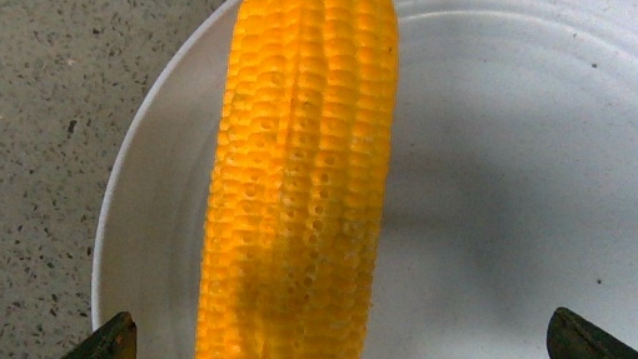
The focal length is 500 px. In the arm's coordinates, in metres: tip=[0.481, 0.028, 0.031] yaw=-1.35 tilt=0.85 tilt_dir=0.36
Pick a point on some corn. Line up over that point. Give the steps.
Corn: pixel (297, 182)
Where the gripper would land: (344, 332)
Offset right in the image ≈ -0.011 m
Offset up in the image ≈ 0.035 m
Image right, in the arm's axes = (cos(yaw), sin(yaw)) = (cos(-1.35), sin(-1.35)) = (0.219, -0.976)
Image up, in the arm's axes = (-sin(yaw), cos(yaw)) = (0.976, 0.219)
Move = offset right × image right + offset up × image up = -0.011 × (0.219, -0.976) + 0.035 × (0.976, 0.219) = (0.032, 0.018) m
New position = tip + move = (0.481, 0.028) + (0.032, 0.018) = (0.513, 0.046) m
Length of the move = √(0.032² + 0.018²) = 0.037 m
Lined up already (within 0.02 m)? 0.037 ≥ 0.02, so no
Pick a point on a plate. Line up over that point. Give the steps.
Plate: pixel (542, 194)
Where the gripper would land: (344, 332)
Offset right in the image ≈ 0.060 m
Offset up in the image ≈ 0.045 m
Image right, in the arm's axes = (cos(yaw), sin(yaw)) = (cos(-1.35), sin(-1.35)) = (0.219, -0.976)
Image up, in the arm's axes = (-sin(yaw), cos(yaw)) = (0.976, 0.219)
Move = offset right × image right + offset up × image up = 0.060 × (0.219, -0.976) + 0.045 × (0.976, 0.219) = (0.057, -0.049) m
New position = tip + move = (0.481, 0.028) + (0.057, -0.049) = (0.538, -0.021) m
Length of the move = √(0.057² + (-0.049)²) = 0.075 m
Lined up already (within 0.02 m)? 0.075 ≥ 0.02, so no
